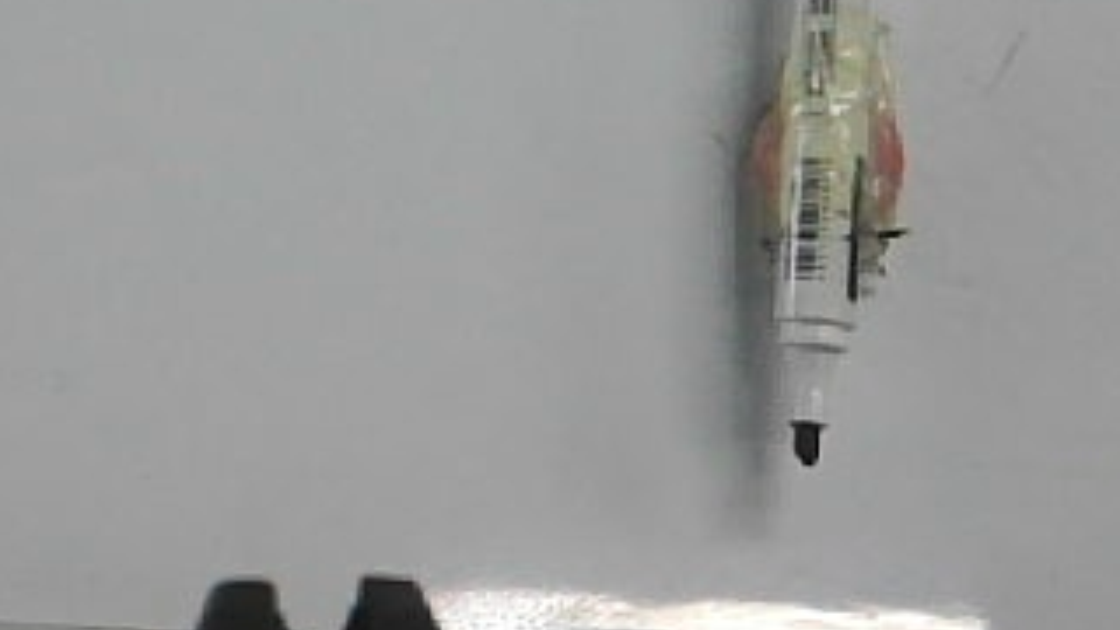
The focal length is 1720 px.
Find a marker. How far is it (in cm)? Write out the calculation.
Position in the image: (834, 141)
Edges: (768, 122), (894, 118)
Span in the image = sqrt((894 - 768)^2 + (122 - 118)^2) = 126 px
Real span ≈ 2.4 cm
Depth = focal length * real span / span in the image = 1720 * 2.4 / 126 = 32.8 cm
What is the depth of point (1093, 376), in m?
0.340
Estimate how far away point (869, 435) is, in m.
0.336
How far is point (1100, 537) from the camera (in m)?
0.332
